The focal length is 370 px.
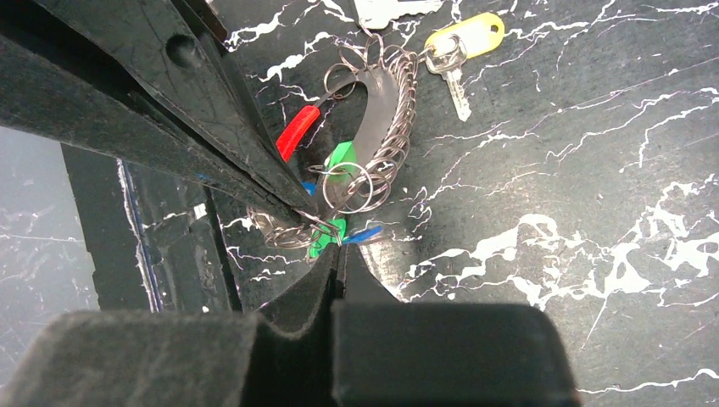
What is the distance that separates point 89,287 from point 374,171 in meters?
0.277

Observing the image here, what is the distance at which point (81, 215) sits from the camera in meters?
0.304

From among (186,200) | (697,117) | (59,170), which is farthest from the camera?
(59,170)

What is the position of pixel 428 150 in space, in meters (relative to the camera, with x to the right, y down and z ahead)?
(0.043, -0.036, 0.233)

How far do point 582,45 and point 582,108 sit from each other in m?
0.037

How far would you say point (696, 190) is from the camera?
0.196 metres

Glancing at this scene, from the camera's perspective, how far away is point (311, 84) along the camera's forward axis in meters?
0.253

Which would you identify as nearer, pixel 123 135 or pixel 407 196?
pixel 123 135

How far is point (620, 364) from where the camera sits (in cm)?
20.4

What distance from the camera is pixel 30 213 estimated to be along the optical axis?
0.320 metres

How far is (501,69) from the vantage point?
222 millimetres

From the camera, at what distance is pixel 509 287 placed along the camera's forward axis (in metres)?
0.219

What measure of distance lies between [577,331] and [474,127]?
133mm

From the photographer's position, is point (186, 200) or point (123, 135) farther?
point (186, 200)

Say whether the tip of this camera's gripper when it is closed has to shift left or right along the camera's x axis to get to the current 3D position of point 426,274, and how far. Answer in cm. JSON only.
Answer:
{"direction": "right", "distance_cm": 5.0}

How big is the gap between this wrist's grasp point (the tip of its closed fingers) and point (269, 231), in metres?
0.050

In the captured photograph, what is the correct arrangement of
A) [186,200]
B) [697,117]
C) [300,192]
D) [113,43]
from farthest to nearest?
1. [186,200]
2. [697,117]
3. [300,192]
4. [113,43]

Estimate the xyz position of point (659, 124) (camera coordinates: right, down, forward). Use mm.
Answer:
(165, -46, 201)

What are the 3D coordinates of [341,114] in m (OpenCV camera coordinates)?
(-0.013, -0.062, 0.248)

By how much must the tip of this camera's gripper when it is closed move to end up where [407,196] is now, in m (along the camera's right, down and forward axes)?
(0.038, -0.025, 0.086)

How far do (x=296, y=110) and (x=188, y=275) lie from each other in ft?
0.490

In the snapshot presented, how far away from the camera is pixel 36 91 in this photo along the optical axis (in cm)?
8.2

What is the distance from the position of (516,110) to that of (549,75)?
0.027 metres

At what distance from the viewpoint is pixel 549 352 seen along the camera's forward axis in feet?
0.102

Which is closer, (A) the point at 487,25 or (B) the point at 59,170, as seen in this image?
(A) the point at 487,25

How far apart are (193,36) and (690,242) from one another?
25.2 centimetres

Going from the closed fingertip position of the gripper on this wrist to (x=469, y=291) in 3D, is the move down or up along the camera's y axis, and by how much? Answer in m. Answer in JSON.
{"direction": "down", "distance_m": 0.034}
